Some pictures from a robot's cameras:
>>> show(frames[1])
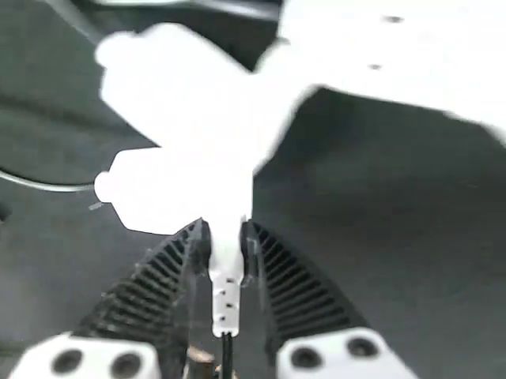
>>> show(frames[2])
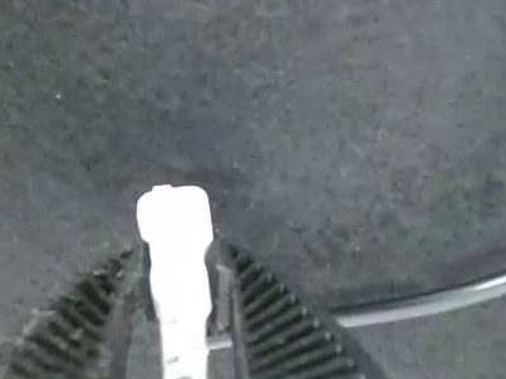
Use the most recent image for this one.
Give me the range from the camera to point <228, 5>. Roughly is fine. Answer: 4 inches
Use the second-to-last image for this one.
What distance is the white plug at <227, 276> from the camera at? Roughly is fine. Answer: 5 inches
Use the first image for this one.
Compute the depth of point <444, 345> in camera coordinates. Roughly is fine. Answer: 7 inches
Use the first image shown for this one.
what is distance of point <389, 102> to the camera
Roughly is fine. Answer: 5 inches
